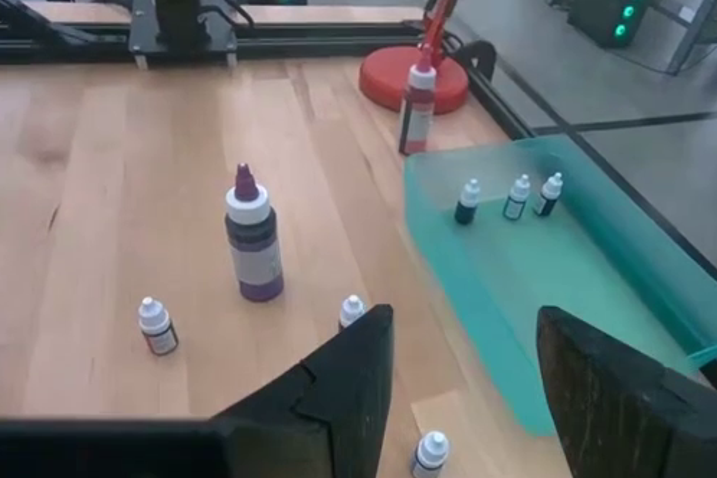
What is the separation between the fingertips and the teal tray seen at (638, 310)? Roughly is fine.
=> Approximately 36 cm.
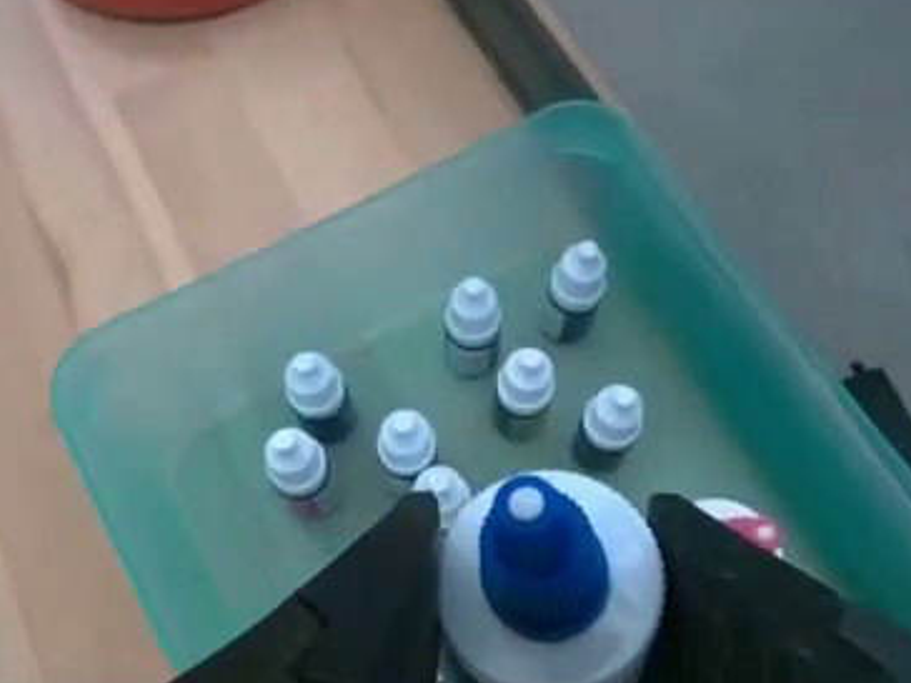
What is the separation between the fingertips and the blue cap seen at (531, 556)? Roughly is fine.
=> Approximately 3 cm.
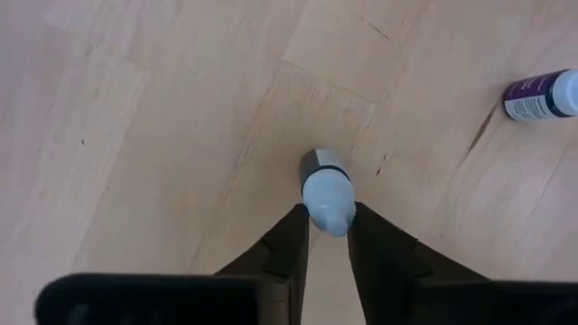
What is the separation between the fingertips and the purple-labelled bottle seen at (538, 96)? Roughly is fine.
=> Approximately 10 cm.
